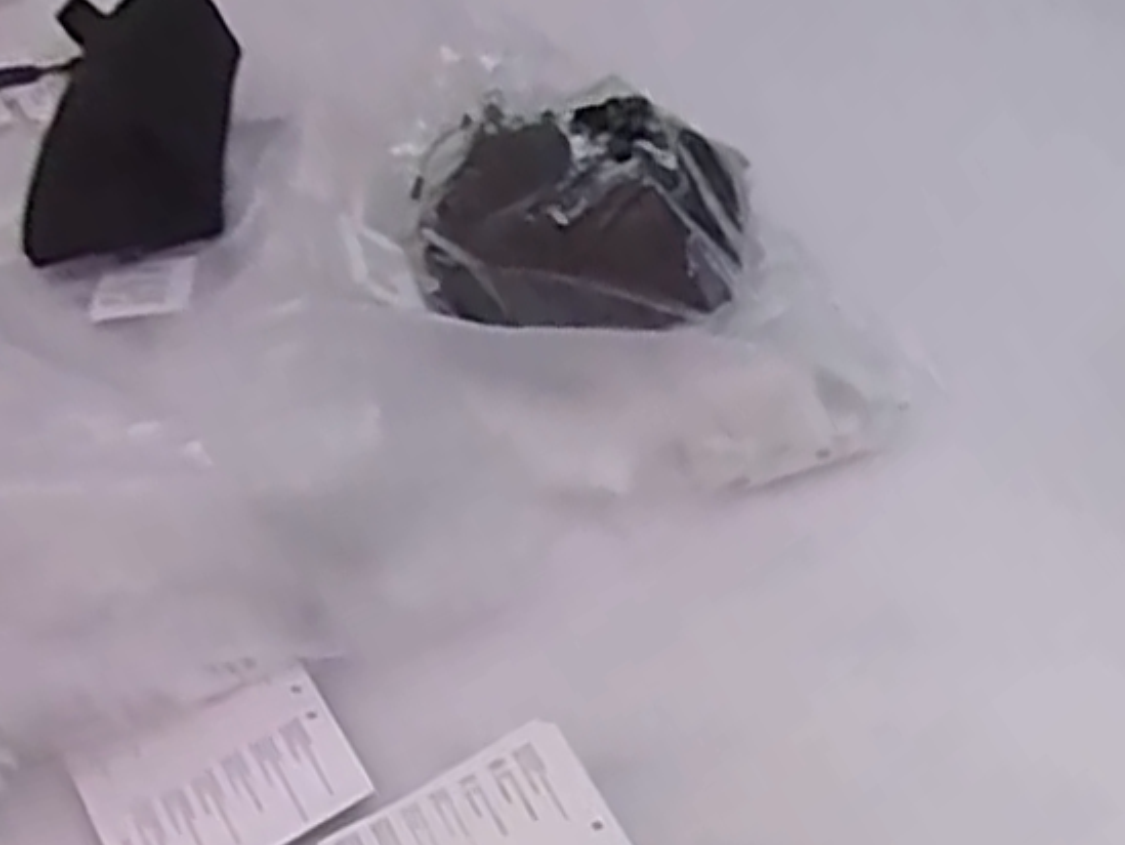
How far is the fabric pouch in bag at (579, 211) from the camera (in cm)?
58.5
